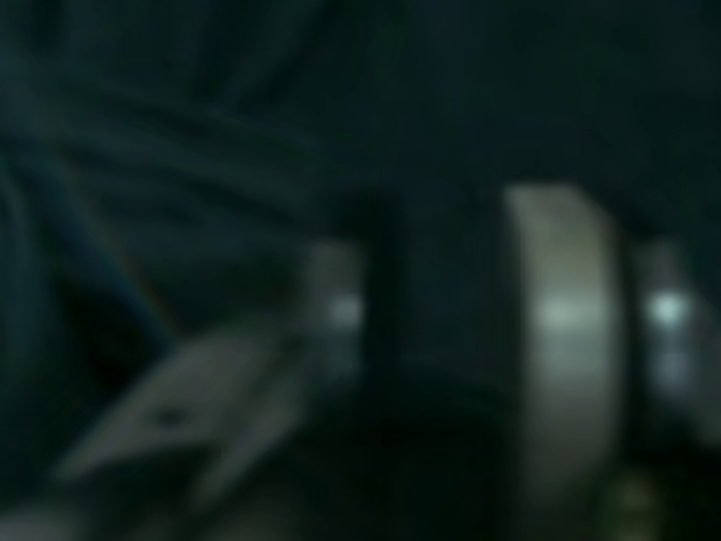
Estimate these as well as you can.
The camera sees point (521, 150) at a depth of 20.0 centimeters.
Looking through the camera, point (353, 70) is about 20.1 centimeters away.
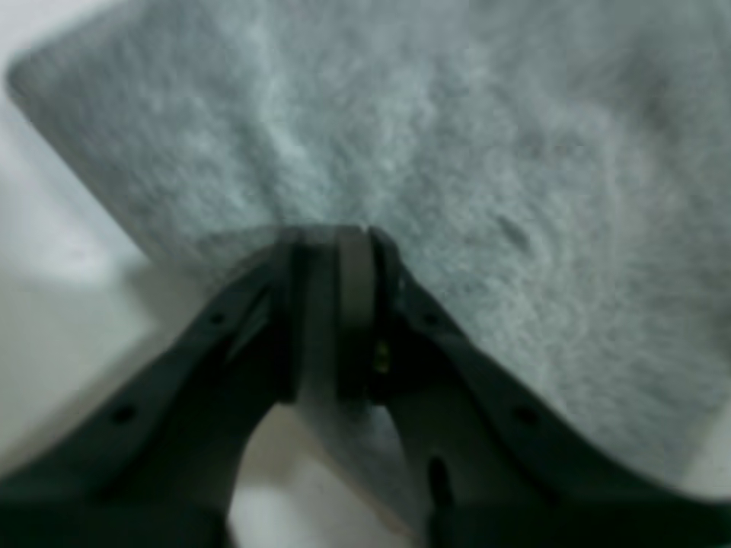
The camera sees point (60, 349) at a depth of 12.0 centimeters.
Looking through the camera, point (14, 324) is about 11.7 centimeters away.
